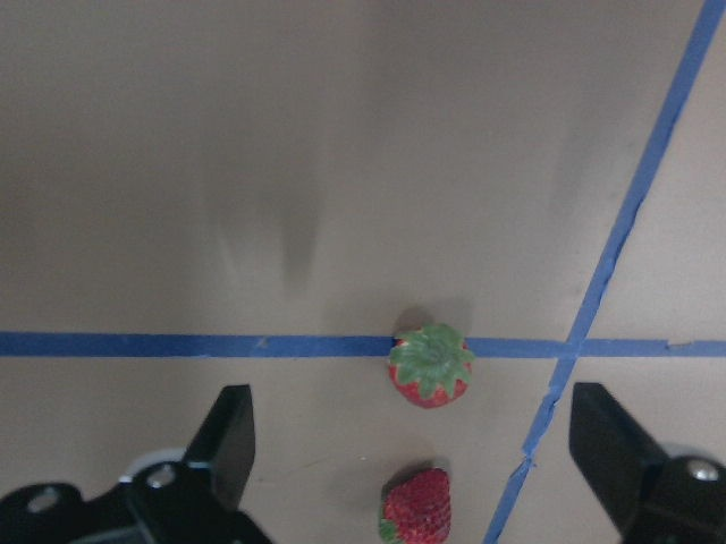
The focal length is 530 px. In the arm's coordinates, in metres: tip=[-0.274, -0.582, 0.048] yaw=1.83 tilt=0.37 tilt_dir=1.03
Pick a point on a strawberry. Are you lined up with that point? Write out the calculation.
Strawberry: at (429, 362)
Spot straight below the gripper: (368, 313)
Gap right in the picture ≈ 0.016 m
Gap up in the picture ≈ -0.009 m
Picture right, in the arm's axes = (cos(yaw), sin(yaw)) = (cos(1.83), sin(1.83)) = (-0.256, 0.967)
Picture up, in the arm's axes = (-sin(yaw), cos(yaw)) = (-0.967, -0.256)
Move = gap right × picture right + gap up × picture up = 0.016 × (-0.256, 0.967) + (-0.009) × (-0.967, -0.256) = (0.005, 0.018) m
New position = tip + move = (-0.274, -0.582) + (0.005, 0.018) = (-0.269, -0.564) m
Length of the move = √(0.005² + 0.018²) = 0.019 m
Lined up (within 0.02 m)? 0.019 < 0.02, so yes
